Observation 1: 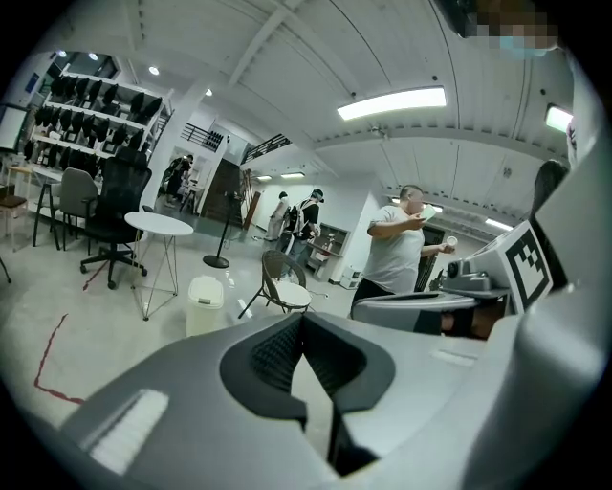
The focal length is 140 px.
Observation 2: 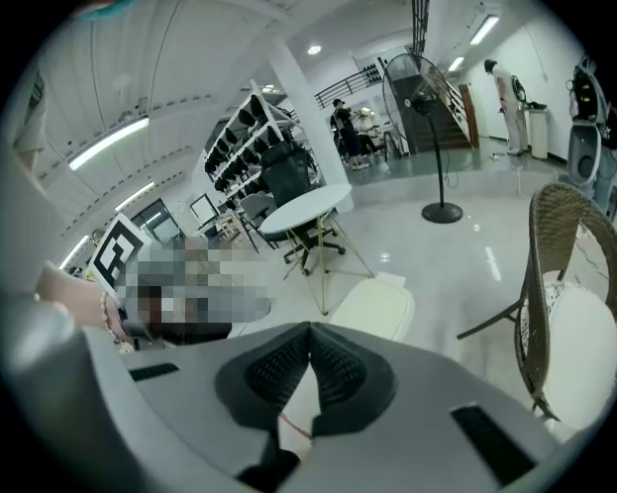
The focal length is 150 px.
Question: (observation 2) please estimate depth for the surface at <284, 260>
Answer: Looks like 1.63 m.

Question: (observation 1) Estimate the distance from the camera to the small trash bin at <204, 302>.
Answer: Its depth is about 0.67 m.

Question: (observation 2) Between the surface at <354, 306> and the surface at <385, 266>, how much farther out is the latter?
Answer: By about 0.58 m.

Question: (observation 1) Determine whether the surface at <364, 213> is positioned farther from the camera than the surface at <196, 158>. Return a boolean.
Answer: False

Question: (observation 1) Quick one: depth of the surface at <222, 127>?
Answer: Approximately 6.36 m.

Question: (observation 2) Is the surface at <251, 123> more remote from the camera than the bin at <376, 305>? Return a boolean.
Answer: True

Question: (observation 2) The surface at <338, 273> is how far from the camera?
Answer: It's 1.18 m away.

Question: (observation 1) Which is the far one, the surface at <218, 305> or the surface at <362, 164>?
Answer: The surface at <362, 164> is further.

